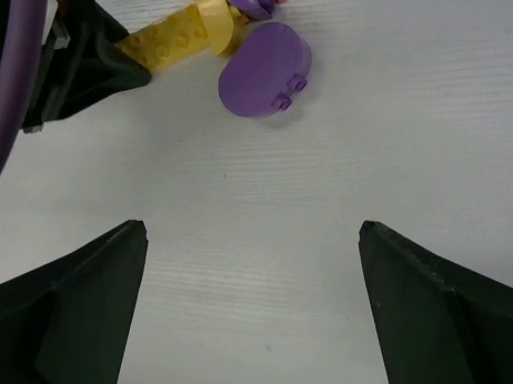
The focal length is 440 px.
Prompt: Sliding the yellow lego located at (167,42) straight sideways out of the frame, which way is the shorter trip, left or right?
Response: left

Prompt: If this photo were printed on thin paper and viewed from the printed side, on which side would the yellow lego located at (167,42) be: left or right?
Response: left

